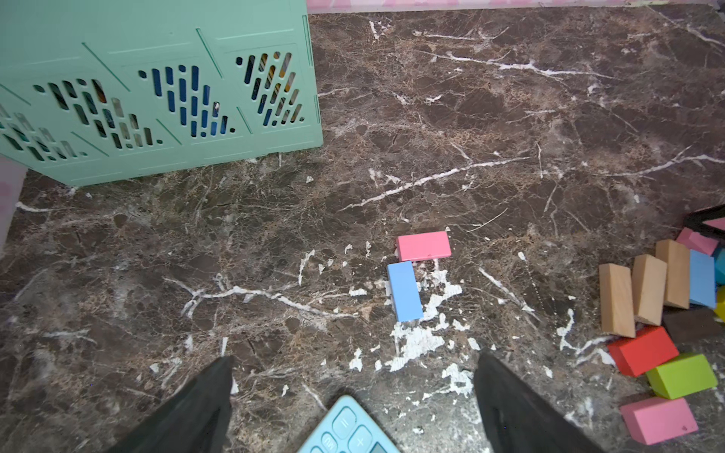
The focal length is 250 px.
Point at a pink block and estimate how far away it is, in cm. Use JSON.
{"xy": [426, 246], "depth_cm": 30.0}
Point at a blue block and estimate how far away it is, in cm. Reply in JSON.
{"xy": [406, 298], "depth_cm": 28.2}
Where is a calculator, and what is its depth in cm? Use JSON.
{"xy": [346, 433], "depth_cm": 24.7}
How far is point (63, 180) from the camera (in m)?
0.308
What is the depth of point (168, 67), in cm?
21.0
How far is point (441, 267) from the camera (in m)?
0.308
